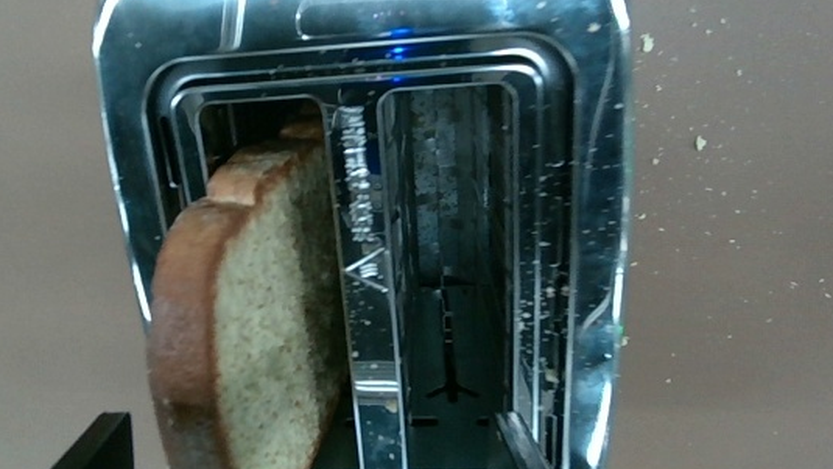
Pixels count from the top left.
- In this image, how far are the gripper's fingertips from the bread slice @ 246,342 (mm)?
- 29 millimetres in a straight line.
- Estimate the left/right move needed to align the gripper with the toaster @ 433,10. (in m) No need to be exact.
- 0.03 metres to the right, more or less.
